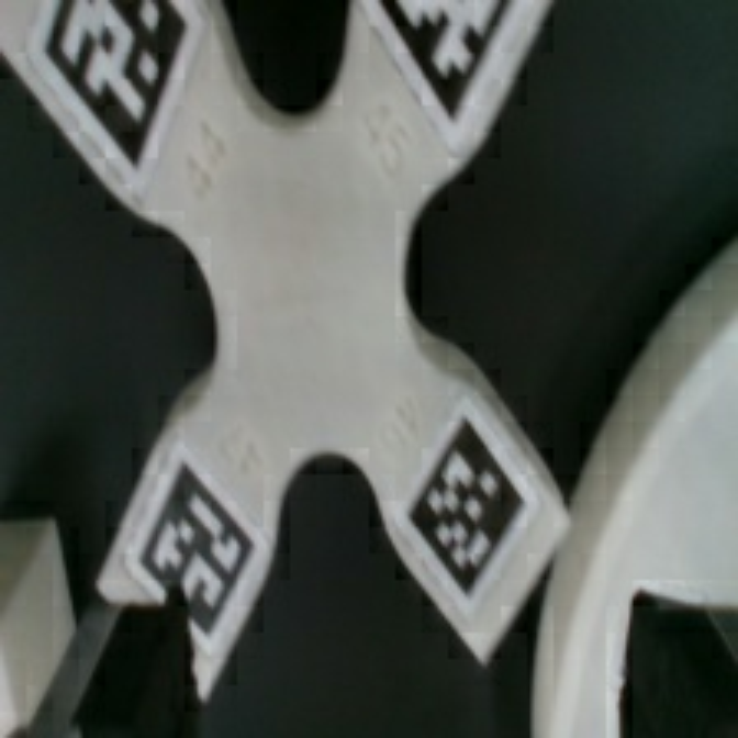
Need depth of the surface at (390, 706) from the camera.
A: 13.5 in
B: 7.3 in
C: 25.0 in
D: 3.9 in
B: 7.3 in
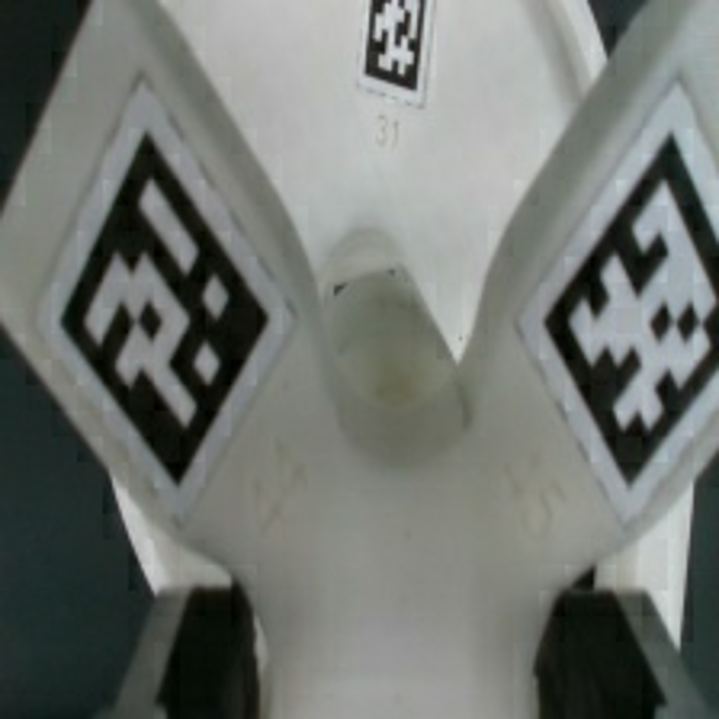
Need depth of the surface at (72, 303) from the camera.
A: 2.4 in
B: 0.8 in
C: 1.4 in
A: 2.4 in
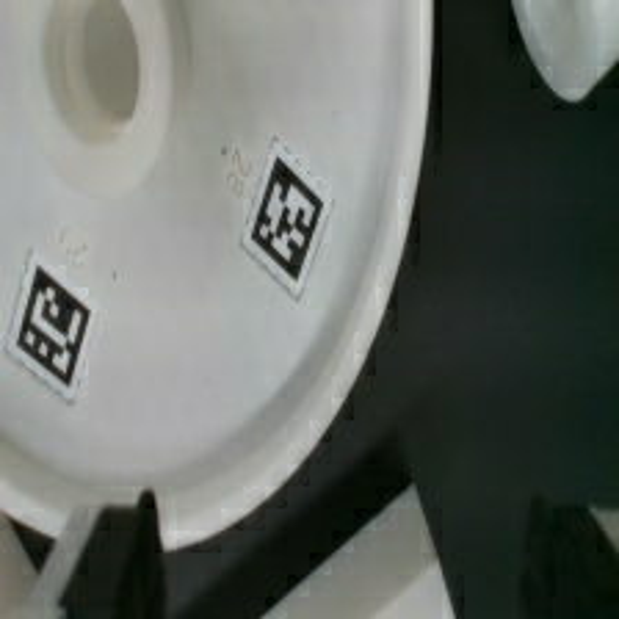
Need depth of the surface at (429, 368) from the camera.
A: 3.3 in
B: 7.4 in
B: 7.4 in
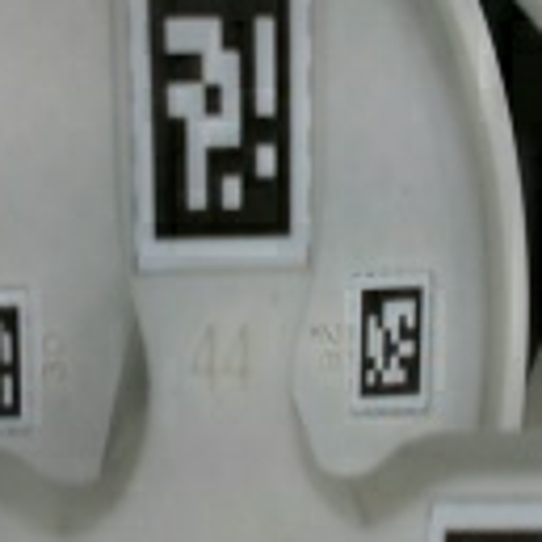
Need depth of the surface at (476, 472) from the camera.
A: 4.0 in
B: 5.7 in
A: 4.0 in
